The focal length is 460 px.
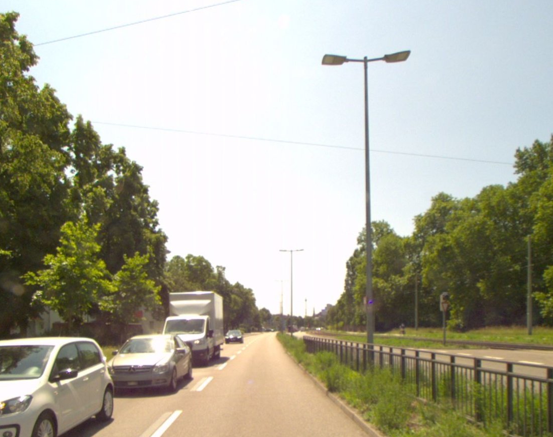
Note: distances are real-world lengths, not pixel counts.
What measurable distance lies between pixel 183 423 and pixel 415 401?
3.99 meters

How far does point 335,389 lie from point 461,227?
6176cm

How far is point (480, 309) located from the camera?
212ft

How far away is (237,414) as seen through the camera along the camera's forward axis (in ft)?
26.5

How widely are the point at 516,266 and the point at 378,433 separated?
62491 mm

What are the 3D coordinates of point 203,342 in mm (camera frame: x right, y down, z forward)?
(-3059, 4996, 18070)

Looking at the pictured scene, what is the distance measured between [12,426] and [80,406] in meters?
1.37

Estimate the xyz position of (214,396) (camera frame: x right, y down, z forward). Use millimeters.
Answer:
(-1513, 4212, 10298)

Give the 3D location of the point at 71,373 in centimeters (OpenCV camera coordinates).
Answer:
(-309, 226, 634)

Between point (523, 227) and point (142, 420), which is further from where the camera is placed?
point (523, 227)

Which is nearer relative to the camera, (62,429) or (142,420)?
(62,429)

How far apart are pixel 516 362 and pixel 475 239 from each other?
162ft

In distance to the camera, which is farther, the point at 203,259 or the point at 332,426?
the point at 203,259

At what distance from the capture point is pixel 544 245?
196 ft

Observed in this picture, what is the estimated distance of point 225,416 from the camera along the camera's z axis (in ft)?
26.1

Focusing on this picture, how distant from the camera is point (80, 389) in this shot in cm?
614

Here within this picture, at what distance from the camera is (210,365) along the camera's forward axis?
1926cm

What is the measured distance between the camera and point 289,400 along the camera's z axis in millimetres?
9629

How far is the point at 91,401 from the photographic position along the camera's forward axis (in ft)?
20.9

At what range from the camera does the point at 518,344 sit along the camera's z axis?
34707mm

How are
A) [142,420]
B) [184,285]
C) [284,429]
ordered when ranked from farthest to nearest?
[184,285] → [142,420] → [284,429]

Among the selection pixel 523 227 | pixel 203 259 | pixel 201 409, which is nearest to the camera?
pixel 201 409

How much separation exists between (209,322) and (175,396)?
30.6 ft
